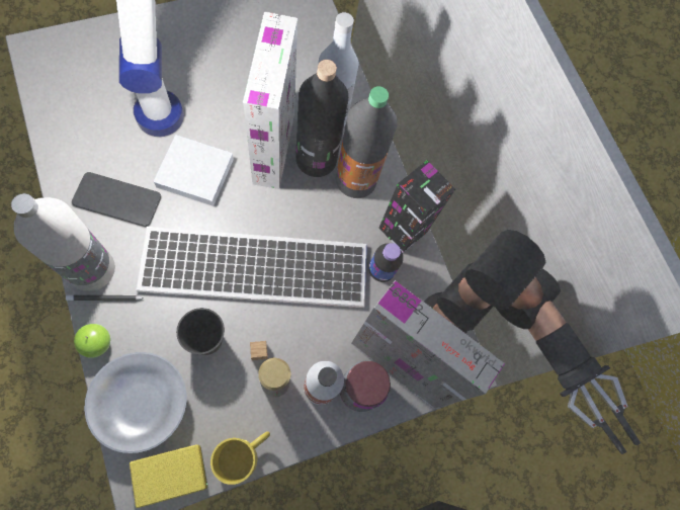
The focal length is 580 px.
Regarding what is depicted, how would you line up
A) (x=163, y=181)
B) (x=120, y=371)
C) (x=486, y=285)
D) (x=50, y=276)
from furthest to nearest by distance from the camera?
(x=50, y=276) > (x=163, y=181) > (x=120, y=371) > (x=486, y=285)

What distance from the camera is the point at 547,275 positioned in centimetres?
97.7

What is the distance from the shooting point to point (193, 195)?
3.807 feet

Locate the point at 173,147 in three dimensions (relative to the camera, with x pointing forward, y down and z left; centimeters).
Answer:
(118.4, -21.8, 33.7)

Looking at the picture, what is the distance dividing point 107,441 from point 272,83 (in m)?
0.66

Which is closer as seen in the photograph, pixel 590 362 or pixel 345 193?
pixel 590 362

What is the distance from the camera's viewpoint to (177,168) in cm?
117.0

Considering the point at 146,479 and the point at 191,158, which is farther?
the point at 191,158

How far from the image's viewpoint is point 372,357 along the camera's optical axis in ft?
3.58

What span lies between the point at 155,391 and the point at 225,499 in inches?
38.57

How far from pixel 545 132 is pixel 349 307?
48.0 cm

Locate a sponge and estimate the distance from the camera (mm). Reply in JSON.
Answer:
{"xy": [168, 476], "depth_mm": 982}

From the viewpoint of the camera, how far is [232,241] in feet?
3.75

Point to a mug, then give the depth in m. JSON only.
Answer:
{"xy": [236, 458], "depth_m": 1.031}

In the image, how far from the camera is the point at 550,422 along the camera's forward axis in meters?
2.05

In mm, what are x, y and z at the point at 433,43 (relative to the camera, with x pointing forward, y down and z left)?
(1220, -445, -196)

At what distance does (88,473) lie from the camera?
6.104 ft

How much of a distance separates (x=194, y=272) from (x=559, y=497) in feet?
5.07

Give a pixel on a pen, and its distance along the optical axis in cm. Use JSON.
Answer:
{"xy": [102, 298], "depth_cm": 109.2}

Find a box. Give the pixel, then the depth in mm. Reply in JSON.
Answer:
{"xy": [193, 170], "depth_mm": 1172}

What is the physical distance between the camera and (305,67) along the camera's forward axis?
1308 millimetres
